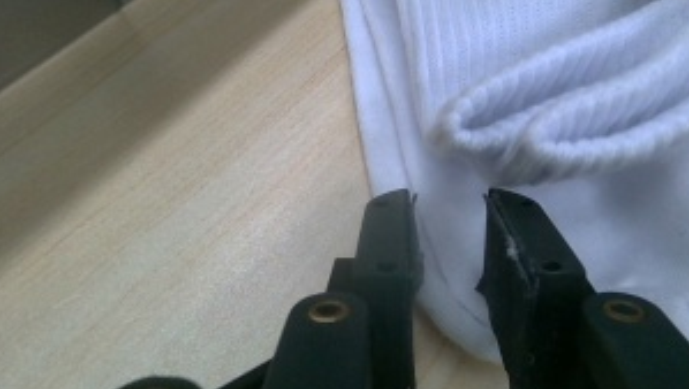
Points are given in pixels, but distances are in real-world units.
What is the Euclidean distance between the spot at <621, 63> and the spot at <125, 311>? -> Around 108 millimetres, point to point.
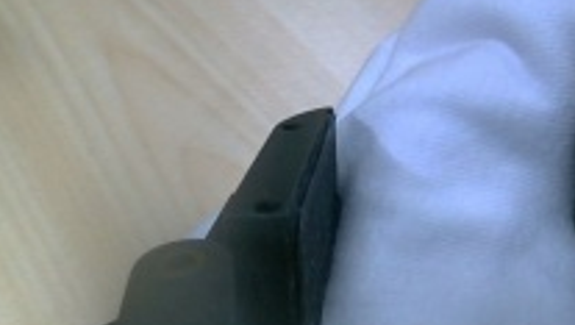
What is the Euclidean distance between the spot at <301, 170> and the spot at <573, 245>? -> Around 42 millimetres, point to point.
